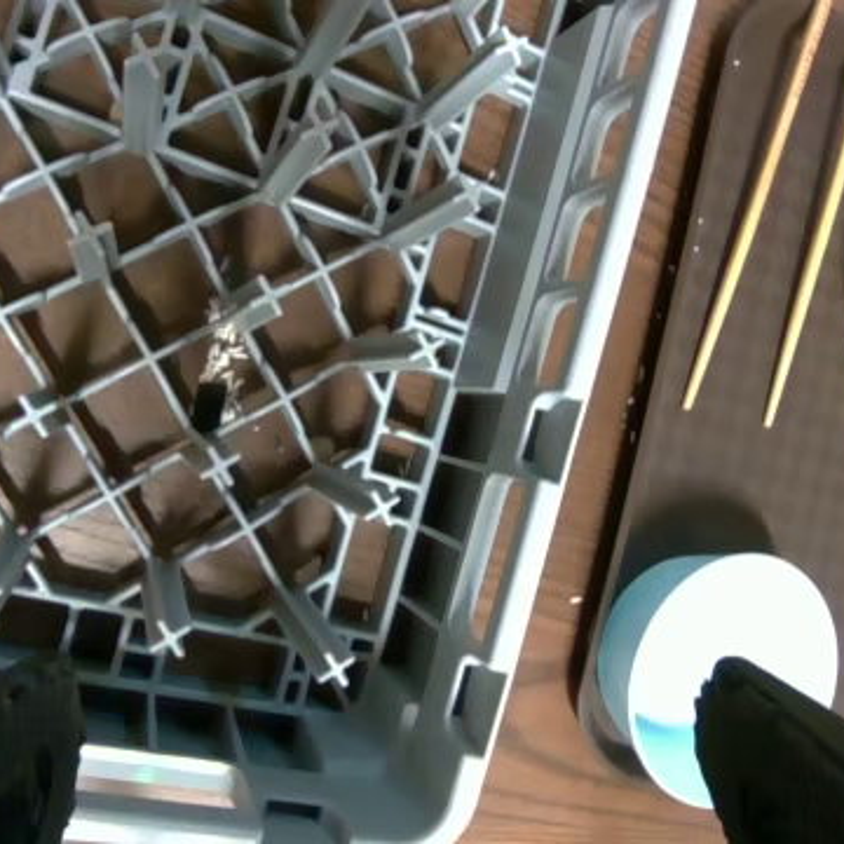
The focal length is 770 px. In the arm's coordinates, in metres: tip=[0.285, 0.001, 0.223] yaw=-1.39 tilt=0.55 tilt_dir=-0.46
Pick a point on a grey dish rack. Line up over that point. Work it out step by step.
Grey dish rack: pixel (331, 751)
Where the gripper would land: (197, 490)
Gap right in the image ≈ 0.046 m
Gap up in the image ≈ -0.097 m
Image right, in the arm's axes = (cos(yaw), sin(yaw)) = (cos(-1.39), sin(-1.39)) = (0.180, -0.984)
Image up, in the arm's axes = (-sin(yaw), cos(yaw)) = (0.984, 0.180)
Move = gap right × image right + gap up × image up = 0.046 × (0.180, -0.984) + (-0.097) × (0.984, 0.180) = (-0.087, -0.063) m
Goal = tip + move = (0.285, 0.001) + (-0.087, -0.063) = (0.198, -0.062) m
Length of the move = √((-0.087)² + (-0.063)²) = 0.107 m
Lined up before the move (within 0.02 m)? 0.107 ≥ 0.02, so no
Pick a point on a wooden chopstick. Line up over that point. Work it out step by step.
Wooden chopstick: pixel (833, 209)
Where the gripper would land: (197, 490)
Gap right in the image ≈ 0.329 m
Gap up in the image ≈ 0.144 m
Image right, in the arm's axes = (cos(yaw), sin(yaw)) = (cos(-1.39), sin(-1.39)) = (0.180, -0.984)
Image up, in the arm's axes = (-sin(yaw), cos(yaw)) = (0.984, 0.180)
Move = gap right × image right + gap up × image up = 0.329 × (0.180, -0.984) + 0.144 × (0.984, 0.180) = (0.201, -0.298) m
Goal = tip + move = (0.285, 0.001) + (0.201, -0.298) = (0.486, -0.297) m
Length of the move = √(0.201² + (-0.298)²) = 0.359 m
Lined up before the move (within 0.02 m)? 0.359 ≥ 0.02, so no
